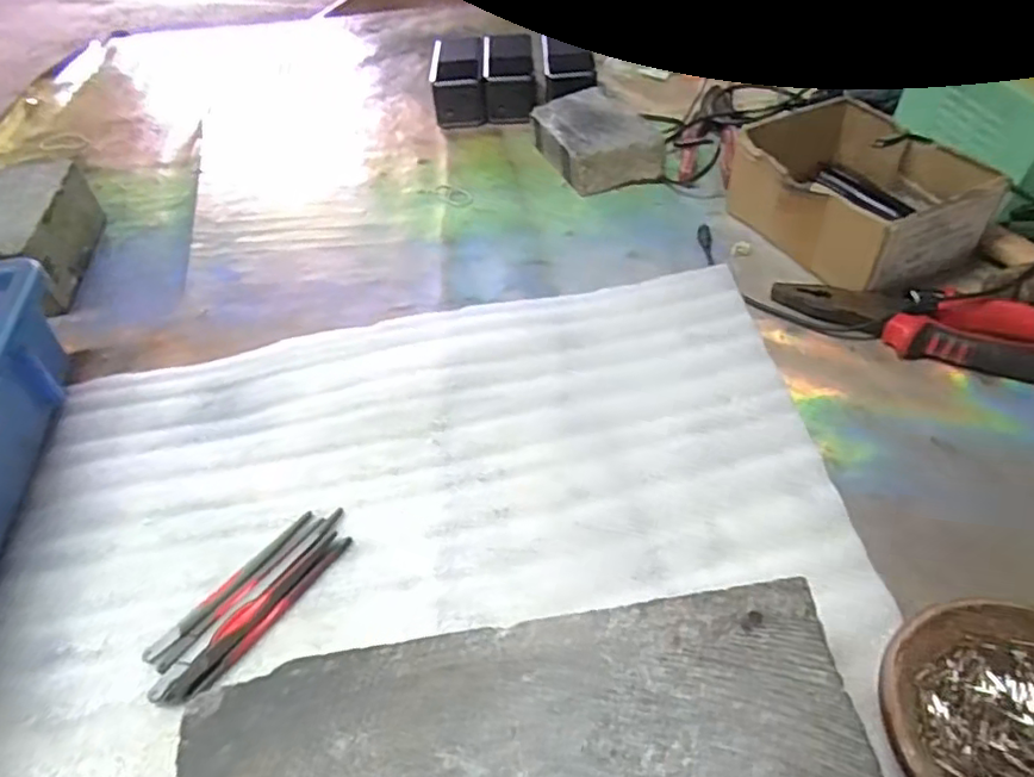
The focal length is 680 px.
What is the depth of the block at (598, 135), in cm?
64.7
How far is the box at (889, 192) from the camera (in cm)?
53.1
